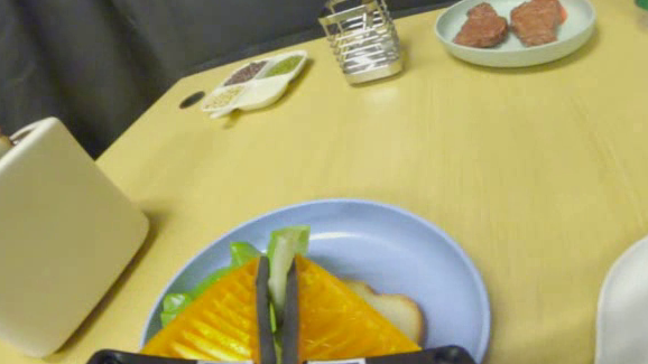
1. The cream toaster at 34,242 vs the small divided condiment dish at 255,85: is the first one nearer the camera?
Yes
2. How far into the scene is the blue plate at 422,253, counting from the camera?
About 20.7 cm.
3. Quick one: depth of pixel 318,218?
Its depth is about 24.6 cm.
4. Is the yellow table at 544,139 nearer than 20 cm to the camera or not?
No
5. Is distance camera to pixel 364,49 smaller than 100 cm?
Yes
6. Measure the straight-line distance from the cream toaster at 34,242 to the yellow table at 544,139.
The distance is about 41.1 cm.
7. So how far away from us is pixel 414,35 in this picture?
Maybe 47.7 cm.
